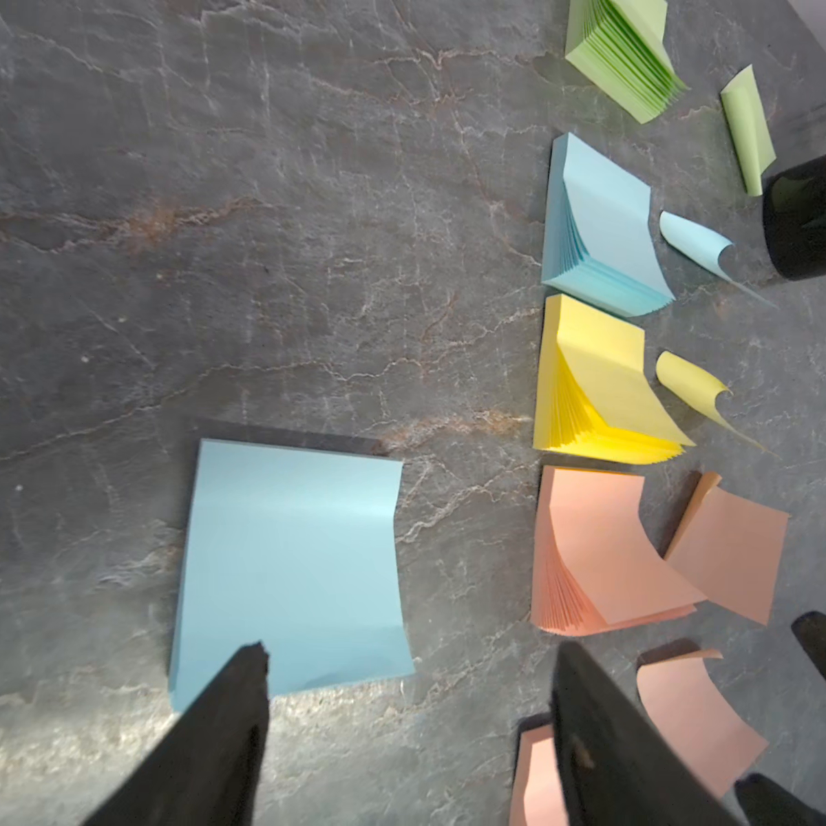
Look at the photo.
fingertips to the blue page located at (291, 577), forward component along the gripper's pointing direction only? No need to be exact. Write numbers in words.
Sixty-one millimetres
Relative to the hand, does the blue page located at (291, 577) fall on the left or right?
Left
